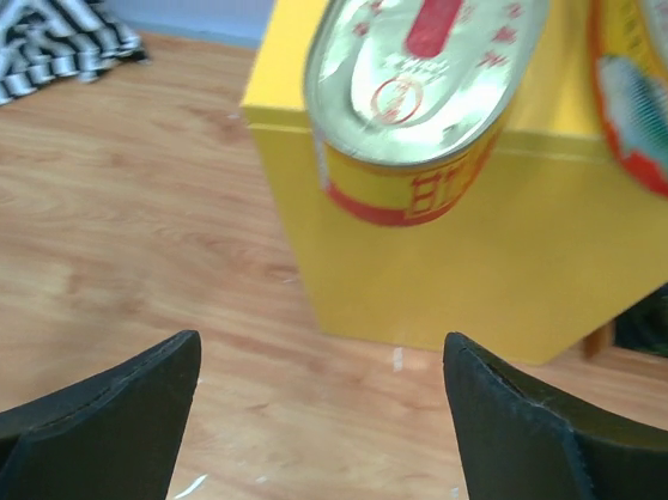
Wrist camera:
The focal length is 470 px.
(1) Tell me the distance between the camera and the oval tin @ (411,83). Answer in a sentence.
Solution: It's about 14.8 cm away.
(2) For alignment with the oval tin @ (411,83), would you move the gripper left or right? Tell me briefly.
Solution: Right.
